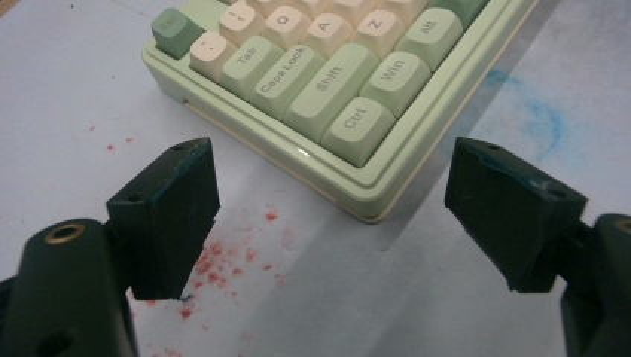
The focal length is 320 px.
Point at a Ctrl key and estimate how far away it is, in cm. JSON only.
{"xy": [353, 137], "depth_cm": 10.8}
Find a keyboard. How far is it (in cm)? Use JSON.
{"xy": [335, 81], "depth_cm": 11.9}
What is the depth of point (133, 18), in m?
0.230
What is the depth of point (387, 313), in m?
0.110
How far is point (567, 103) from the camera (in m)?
0.124
